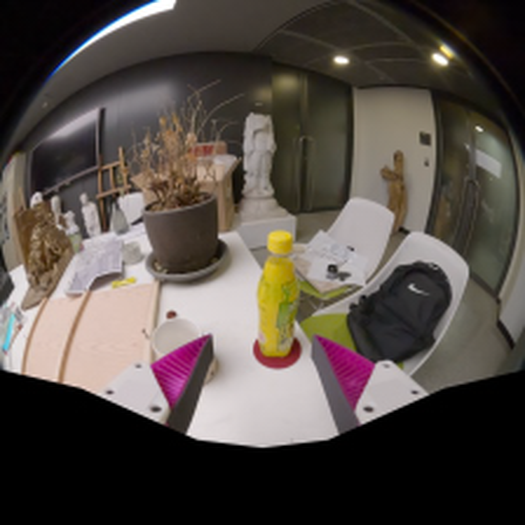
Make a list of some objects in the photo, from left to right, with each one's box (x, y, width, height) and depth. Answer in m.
- gray plant pot: [143, 195, 75, 79]; 0.499 m
- gray plant saucer: [145, 239, 82, 45]; 0.559 m
- white cup: [152, 316, 52, 45]; 0.307 m
- white statue: [244, 112, 33, 85]; 1.915 m
- red round coaster: [253, 340, 49, 28]; 0.335 m
- yellow bottle: [258, 232, 42, 124]; 0.263 m
- white chair: [300, 197, 94, 112]; 1.123 m
- black backpack: [347, 262, 105, 101]; 0.602 m
- wooden statue: [380, 150, 28, 84]; 2.578 m

